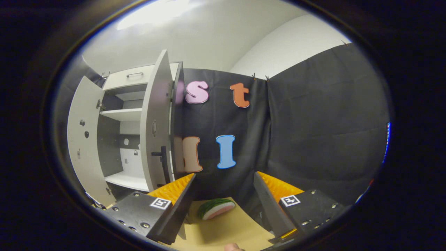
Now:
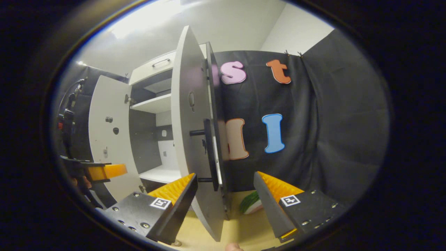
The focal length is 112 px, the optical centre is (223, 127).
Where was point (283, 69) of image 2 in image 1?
[245, 93]
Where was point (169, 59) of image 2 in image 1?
[143, 73]
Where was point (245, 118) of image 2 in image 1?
[200, 137]
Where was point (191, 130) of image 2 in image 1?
[152, 152]
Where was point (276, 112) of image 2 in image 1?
[229, 133]
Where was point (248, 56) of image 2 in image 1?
[216, 77]
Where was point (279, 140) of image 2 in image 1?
[230, 158]
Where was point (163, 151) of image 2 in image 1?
[124, 158]
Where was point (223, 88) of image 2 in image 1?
[185, 106]
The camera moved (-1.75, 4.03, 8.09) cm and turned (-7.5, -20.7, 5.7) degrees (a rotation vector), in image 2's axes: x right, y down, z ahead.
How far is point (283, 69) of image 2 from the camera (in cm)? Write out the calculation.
In image 1: (245, 93)
Lens distortion: too large to triangulate
Depth by eye ≈ 73.7 cm
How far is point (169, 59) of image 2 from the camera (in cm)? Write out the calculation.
In image 1: (143, 73)
Lens distortion: too large to triangulate
Depth by eye ≈ 42.2 cm
